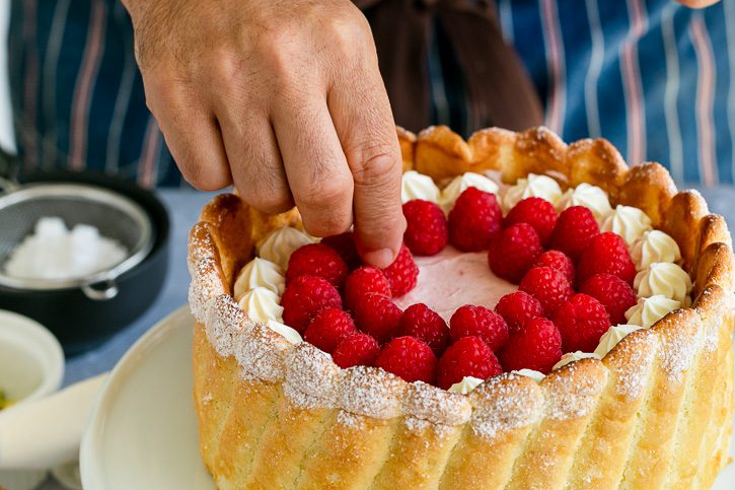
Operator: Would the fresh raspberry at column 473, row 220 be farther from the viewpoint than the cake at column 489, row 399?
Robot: Yep
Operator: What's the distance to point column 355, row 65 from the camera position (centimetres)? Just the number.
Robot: 65.1
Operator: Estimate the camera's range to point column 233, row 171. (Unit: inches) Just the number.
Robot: 26.2
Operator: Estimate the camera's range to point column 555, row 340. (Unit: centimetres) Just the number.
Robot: 66.9
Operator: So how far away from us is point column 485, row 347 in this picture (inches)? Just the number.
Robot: 26.0
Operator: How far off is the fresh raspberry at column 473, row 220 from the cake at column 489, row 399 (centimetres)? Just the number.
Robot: 14.7
